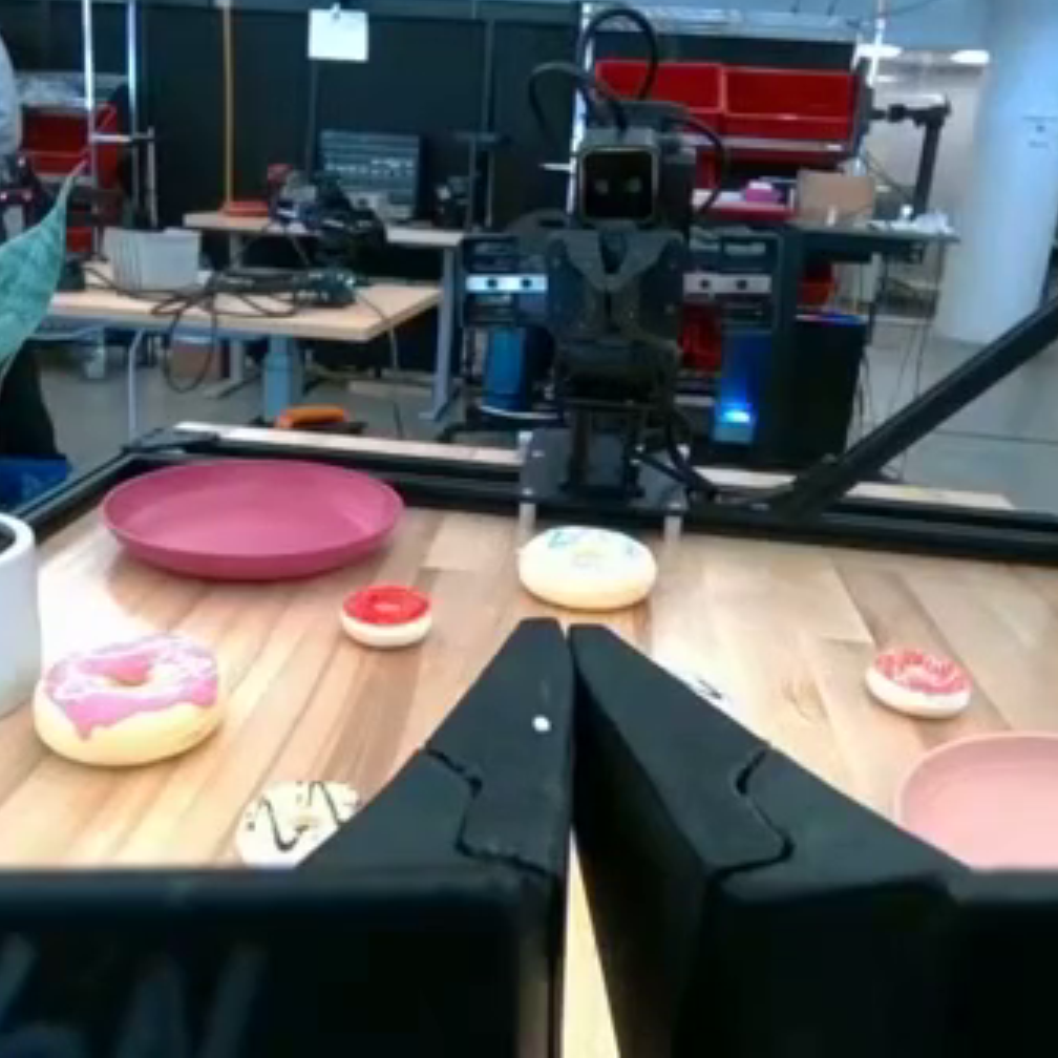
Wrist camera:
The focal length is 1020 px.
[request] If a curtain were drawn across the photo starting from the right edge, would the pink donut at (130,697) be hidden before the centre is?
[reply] No.
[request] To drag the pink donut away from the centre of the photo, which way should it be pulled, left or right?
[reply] Left.
